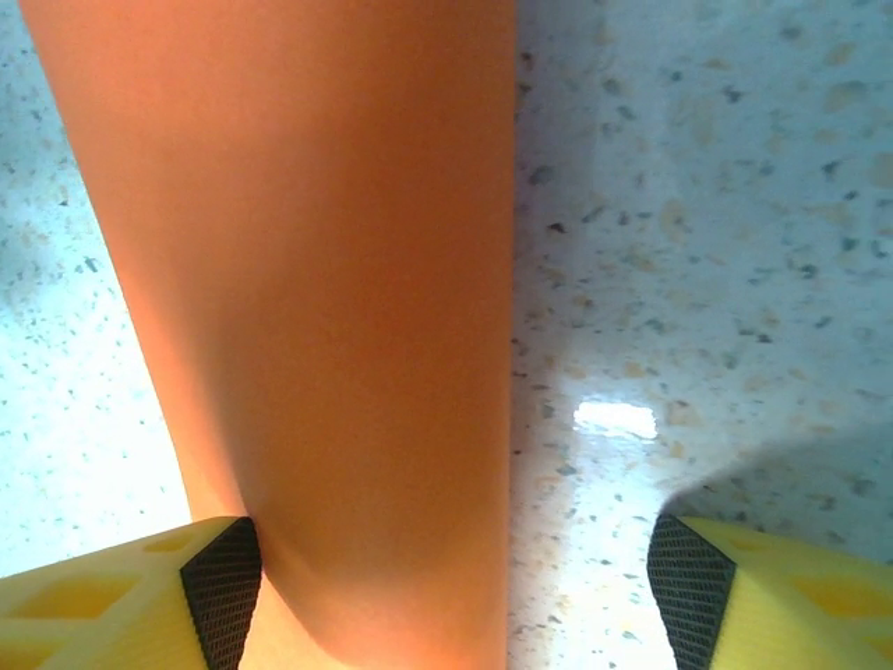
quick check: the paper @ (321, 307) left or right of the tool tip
left

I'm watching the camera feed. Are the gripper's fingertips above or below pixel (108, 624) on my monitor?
above

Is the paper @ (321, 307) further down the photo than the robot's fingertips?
no

